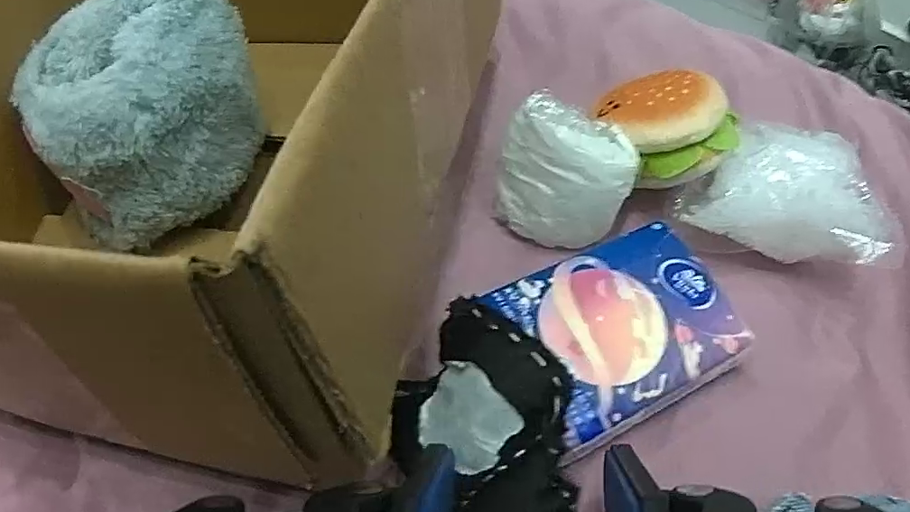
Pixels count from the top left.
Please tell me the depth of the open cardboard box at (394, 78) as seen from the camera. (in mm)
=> about 129 mm
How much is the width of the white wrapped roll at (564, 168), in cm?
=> about 4.2 cm
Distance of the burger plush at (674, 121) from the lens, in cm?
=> about 20.2 cm
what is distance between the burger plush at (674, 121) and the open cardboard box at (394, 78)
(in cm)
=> about 10.4 cm
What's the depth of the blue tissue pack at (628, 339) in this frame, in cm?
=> about 18.0 cm
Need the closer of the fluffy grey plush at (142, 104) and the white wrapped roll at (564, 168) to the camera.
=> the fluffy grey plush
